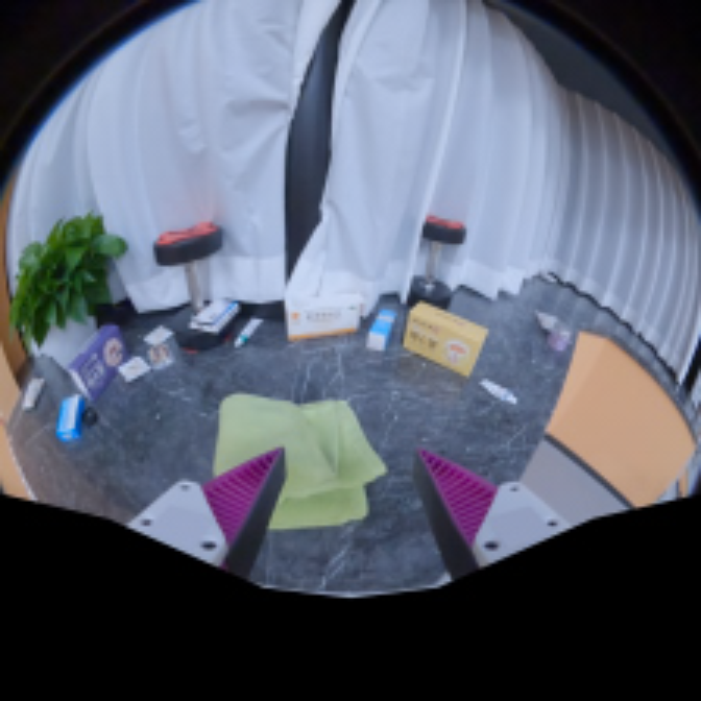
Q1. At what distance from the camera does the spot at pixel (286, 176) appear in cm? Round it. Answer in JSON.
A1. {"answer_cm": 47}

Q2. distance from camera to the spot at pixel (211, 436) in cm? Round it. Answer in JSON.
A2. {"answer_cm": 40}

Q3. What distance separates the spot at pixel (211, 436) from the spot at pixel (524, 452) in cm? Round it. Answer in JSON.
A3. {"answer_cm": 55}

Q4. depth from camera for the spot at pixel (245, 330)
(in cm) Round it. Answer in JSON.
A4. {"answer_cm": 63}

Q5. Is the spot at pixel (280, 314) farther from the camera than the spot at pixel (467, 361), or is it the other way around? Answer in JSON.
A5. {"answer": "spot at pixel (280, 314)"}

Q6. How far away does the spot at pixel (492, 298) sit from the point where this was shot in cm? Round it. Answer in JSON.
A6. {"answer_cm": 90}

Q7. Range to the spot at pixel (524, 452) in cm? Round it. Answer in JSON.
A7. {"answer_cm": 40}

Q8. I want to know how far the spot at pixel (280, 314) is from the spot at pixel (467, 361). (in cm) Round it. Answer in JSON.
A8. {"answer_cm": 46}

